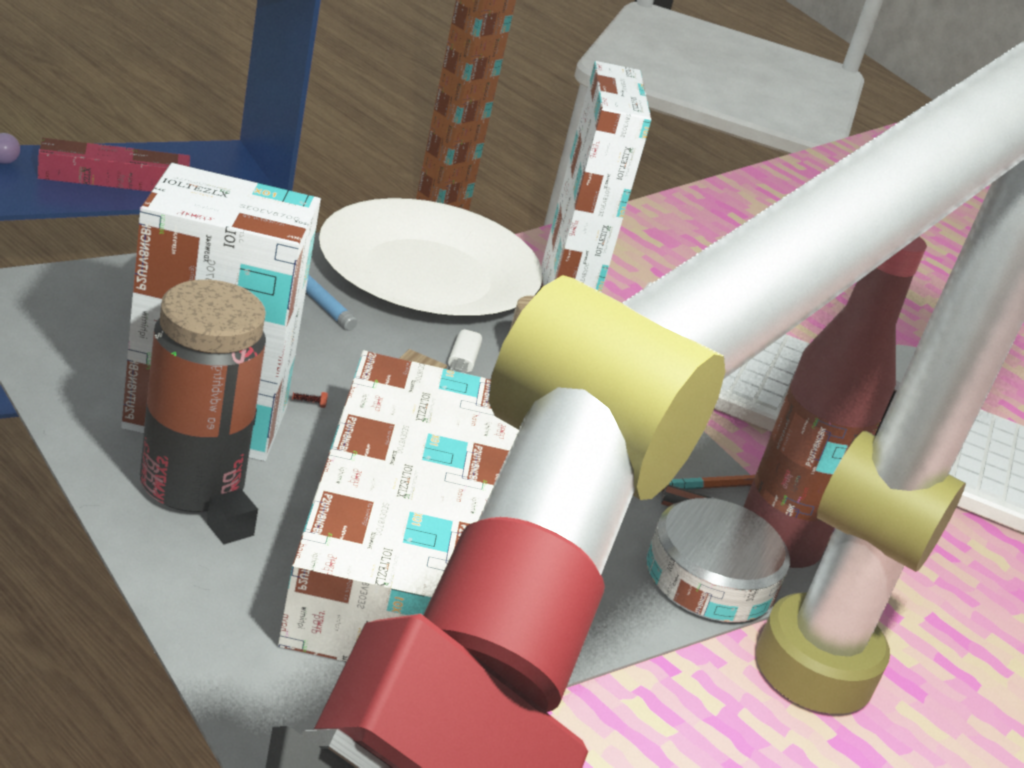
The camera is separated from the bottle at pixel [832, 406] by 0.903 m.
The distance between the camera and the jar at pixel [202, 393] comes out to 0.834 m.
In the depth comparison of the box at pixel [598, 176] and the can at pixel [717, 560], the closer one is the can.
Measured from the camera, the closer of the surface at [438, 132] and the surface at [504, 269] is the surface at [504, 269].
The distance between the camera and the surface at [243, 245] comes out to 0.861 m.
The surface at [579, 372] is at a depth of 0.486 m.
